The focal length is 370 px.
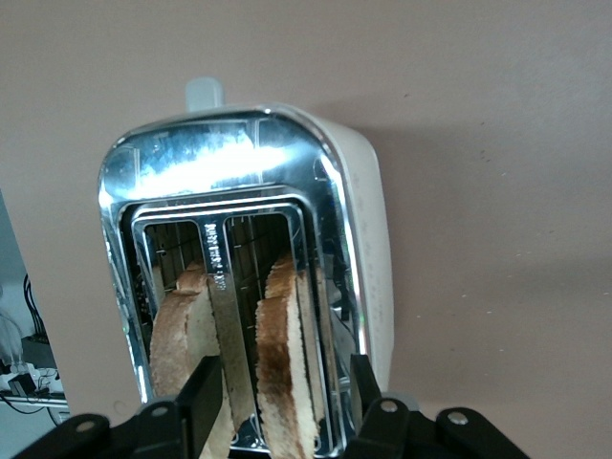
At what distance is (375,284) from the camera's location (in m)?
0.227

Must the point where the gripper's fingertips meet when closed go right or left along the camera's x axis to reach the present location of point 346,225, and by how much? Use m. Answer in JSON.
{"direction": "right", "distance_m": 0.029}

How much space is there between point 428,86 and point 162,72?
26.4 cm

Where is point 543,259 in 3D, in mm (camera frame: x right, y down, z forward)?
(207, 23, 325)

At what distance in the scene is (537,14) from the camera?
288mm

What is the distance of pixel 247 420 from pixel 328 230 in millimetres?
132

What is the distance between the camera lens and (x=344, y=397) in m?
0.200

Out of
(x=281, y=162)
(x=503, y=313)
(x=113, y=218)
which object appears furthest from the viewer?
(x=503, y=313)

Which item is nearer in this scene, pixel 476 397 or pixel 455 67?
pixel 455 67

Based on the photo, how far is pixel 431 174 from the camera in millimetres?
333

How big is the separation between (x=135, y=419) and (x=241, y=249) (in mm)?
107

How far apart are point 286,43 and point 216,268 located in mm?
242

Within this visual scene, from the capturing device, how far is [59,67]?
40.8 cm

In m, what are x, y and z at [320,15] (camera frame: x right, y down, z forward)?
(0.011, -0.195, 0.329)

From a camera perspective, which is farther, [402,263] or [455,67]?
[402,263]

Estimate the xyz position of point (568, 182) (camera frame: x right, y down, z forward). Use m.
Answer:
(0.217, -0.043, 0.307)

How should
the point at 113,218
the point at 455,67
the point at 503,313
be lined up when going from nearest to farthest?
the point at 113,218
the point at 455,67
the point at 503,313

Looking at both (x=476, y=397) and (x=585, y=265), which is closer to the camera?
(x=585, y=265)

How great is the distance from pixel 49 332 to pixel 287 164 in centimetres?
50.0

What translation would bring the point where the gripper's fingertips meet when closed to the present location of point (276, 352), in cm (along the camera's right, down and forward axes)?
(-0.4, -0.8, 0.6)

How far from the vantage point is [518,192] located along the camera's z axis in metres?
0.318

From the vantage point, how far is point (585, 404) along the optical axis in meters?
0.342

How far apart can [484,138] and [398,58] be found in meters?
0.101

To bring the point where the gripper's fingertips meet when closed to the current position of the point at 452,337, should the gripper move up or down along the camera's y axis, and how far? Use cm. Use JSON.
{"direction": "down", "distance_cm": 3.9}

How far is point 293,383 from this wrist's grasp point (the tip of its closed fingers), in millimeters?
11

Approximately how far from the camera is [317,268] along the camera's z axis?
186 mm

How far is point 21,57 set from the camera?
0.417 meters
